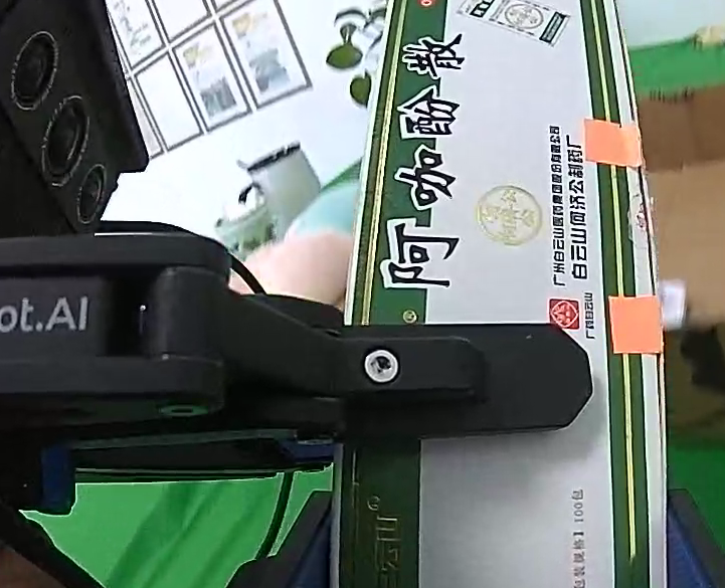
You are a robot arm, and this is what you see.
How far apart are the surface at x=393, y=116 and the surface at x=179, y=51 in real space, point to point? Use cm.

I'd say 241.2 cm.

Range to the surface at x=179, y=51? Use cm.

223.7 cm.

Depth reading at the surface at x=153, y=55? Use cm.

Approximately 234.1 cm.

So how far away from us is the surface at x=393, y=116 in this picture? Use cm.

It's 13.1 cm away.

